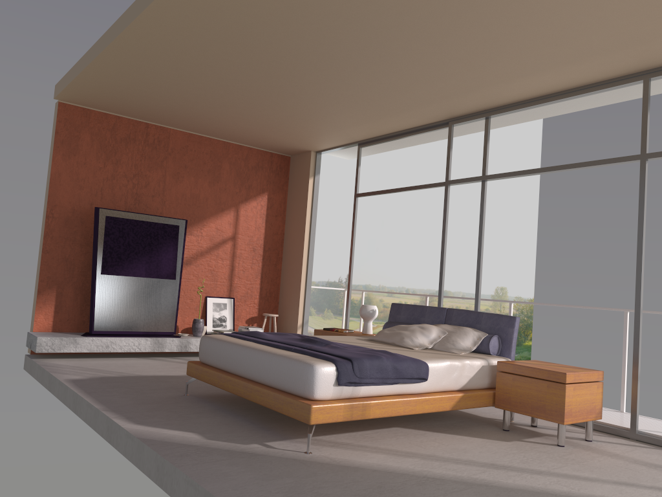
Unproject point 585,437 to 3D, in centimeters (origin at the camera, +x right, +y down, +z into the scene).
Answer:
(205, 153, 463)

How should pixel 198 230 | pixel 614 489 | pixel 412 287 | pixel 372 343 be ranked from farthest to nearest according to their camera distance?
pixel 412 287 → pixel 198 230 → pixel 372 343 → pixel 614 489

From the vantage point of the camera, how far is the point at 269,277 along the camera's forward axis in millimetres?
9014

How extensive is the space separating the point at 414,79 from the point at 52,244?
15.8 feet

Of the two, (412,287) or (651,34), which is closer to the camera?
(651,34)

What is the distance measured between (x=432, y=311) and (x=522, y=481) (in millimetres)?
2764

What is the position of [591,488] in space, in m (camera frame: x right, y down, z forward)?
(1.55, 1.43, 3.41)

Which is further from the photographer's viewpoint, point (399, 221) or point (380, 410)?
point (399, 221)

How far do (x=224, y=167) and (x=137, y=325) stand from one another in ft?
8.79

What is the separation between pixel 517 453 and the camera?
4.06m

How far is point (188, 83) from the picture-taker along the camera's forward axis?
20.3 ft

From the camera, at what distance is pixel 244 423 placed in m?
4.35

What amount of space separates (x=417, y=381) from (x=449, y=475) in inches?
37.8

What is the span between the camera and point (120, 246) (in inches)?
284

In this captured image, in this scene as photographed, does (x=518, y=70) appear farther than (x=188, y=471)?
Yes

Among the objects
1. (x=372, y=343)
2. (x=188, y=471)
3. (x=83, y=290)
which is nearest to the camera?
(x=188, y=471)

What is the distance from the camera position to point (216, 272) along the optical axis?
8.47 meters

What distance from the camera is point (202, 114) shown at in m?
7.32

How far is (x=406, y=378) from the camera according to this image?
425 cm

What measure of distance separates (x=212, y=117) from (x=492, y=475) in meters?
5.59

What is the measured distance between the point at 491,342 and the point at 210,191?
4843 millimetres

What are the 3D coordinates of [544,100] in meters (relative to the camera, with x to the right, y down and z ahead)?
(2.15, -1.49, 5.77)

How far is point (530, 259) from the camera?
998 inches
